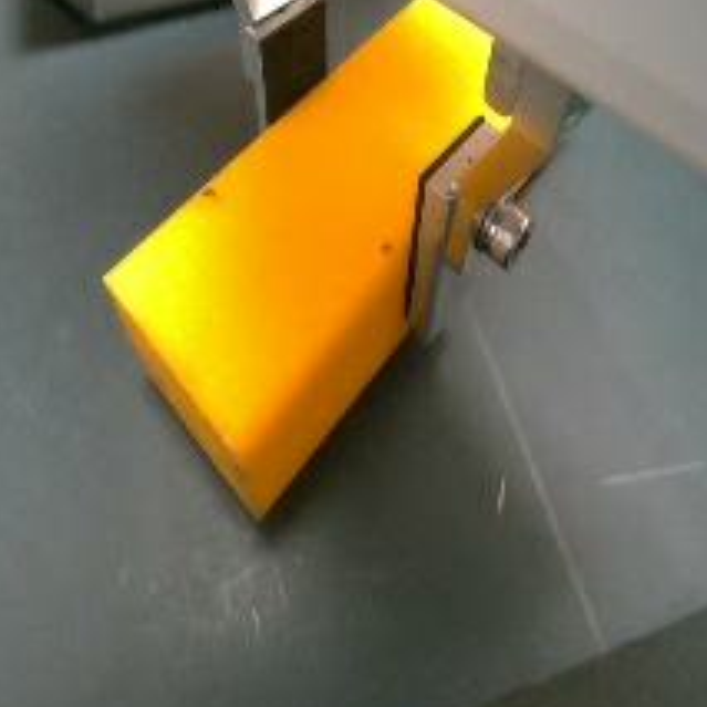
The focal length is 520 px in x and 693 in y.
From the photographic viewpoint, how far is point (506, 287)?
0.532ft

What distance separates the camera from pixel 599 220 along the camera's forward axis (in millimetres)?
174

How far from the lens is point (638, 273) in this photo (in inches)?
6.56

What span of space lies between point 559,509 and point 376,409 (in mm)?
51

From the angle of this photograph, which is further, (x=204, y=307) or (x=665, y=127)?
(x=204, y=307)

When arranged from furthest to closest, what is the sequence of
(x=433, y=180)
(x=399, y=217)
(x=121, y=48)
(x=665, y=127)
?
(x=121, y=48)
(x=399, y=217)
(x=433, y=180)
(x=665, y=127)

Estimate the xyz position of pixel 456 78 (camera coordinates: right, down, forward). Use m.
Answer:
(0.032, -0.065, 0.160)

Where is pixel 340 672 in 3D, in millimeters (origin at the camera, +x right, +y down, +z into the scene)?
(-3, 54, 120)

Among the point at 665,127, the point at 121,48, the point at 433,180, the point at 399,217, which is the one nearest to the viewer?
the point at 665,127

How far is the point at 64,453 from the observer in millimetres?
136

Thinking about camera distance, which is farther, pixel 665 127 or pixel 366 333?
pixel 366 333

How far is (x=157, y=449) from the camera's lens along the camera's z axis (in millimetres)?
137

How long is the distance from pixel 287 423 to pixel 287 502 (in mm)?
20

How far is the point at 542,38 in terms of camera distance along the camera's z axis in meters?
0.067

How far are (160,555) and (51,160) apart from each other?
4.56 inches

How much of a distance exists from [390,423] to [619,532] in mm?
62

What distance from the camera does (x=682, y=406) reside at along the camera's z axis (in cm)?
14.9

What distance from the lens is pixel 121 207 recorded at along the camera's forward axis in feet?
0.551

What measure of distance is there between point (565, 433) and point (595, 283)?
1.66 inches

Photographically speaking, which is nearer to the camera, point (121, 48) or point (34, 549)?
point (34, 549)

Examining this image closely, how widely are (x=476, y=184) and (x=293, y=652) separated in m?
0.090

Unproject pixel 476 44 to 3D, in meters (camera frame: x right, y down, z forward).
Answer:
(0.040, -0.076, 0.167)

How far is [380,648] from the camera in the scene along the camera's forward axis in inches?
4.80
